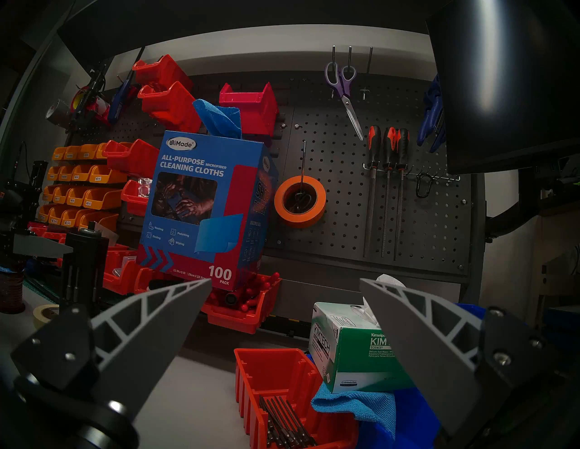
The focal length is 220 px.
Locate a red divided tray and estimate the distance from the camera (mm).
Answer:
[269,370], 308 mm

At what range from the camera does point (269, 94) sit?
474mm

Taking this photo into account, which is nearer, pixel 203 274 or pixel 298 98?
pixel 203 274

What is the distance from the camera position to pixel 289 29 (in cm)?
74.0

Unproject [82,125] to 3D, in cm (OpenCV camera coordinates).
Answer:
(-62.5, -29.7, 55.2)

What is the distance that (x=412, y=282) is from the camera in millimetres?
507

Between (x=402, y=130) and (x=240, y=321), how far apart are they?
0.528m

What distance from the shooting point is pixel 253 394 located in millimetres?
202

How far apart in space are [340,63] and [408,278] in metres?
0.704

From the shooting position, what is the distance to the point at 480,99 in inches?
10.57

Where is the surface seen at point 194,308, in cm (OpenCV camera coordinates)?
(-4.0, 3.7, 9.2)

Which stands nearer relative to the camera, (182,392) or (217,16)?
(182,392)

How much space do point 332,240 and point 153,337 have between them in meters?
0.467

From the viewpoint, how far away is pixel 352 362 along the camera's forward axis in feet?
0.721

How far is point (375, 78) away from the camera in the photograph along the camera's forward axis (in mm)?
545

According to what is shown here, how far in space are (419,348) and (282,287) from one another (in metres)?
0.424

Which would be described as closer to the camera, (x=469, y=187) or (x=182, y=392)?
(x=182, y=392)

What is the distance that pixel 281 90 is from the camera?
584mm
